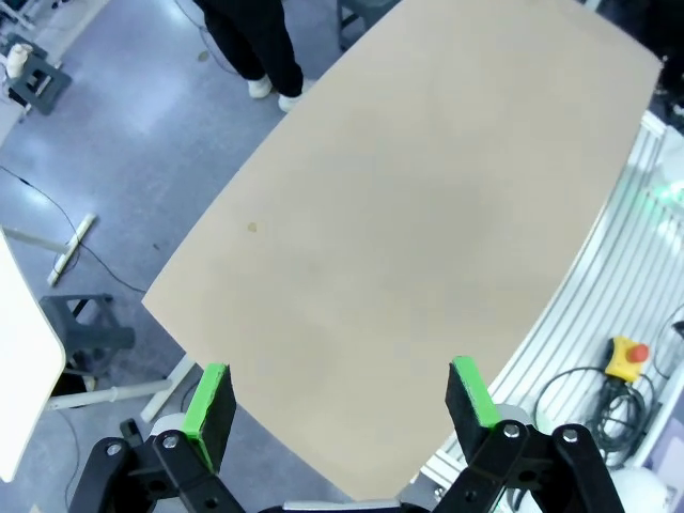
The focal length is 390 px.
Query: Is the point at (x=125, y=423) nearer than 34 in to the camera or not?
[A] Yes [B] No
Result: [B]
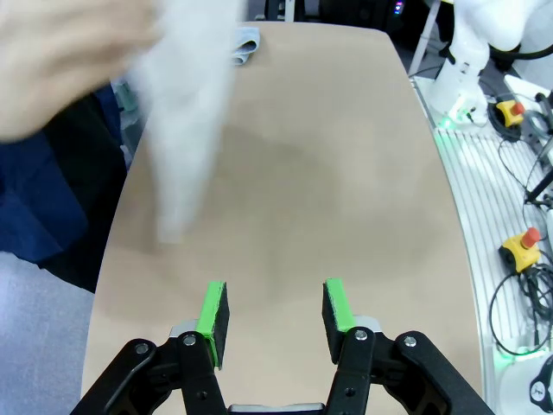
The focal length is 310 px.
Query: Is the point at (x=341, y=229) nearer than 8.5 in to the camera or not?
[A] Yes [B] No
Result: [B]
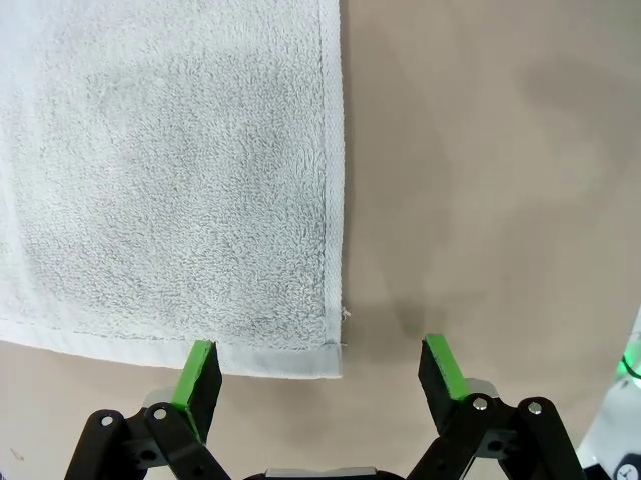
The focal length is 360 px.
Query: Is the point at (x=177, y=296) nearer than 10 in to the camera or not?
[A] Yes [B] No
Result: [A]
